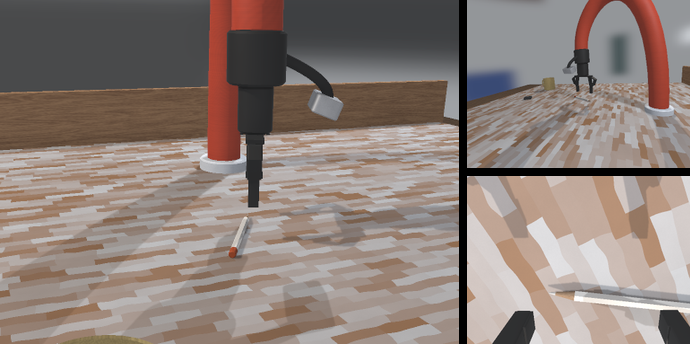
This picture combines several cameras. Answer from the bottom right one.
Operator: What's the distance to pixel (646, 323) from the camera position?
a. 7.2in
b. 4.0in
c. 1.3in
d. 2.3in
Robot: a
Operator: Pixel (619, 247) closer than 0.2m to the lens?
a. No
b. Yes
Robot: b
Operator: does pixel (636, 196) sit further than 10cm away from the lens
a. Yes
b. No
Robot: a
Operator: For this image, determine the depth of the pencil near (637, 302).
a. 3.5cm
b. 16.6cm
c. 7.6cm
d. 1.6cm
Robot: b
